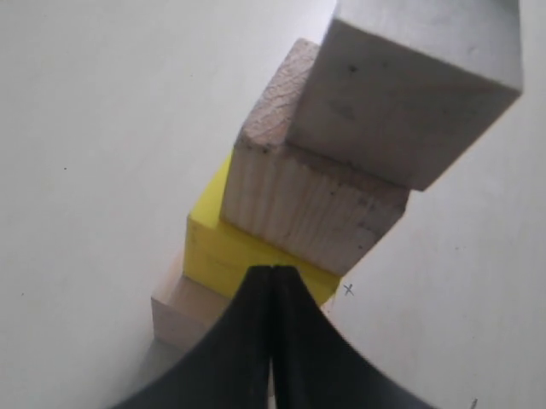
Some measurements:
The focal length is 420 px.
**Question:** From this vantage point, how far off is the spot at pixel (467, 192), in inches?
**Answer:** Looks like 15.0 in.

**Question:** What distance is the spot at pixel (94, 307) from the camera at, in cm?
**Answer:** The spot at pixel (94, 307) sits about 25.9 cm away.

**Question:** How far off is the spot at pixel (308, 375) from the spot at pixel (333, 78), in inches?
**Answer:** Roughly 2.3 in.

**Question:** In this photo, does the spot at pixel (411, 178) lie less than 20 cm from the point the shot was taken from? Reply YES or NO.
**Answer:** YES

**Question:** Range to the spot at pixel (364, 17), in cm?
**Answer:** 8.2 cm, roughly.

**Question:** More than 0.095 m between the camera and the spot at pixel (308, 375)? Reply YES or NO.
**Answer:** NO

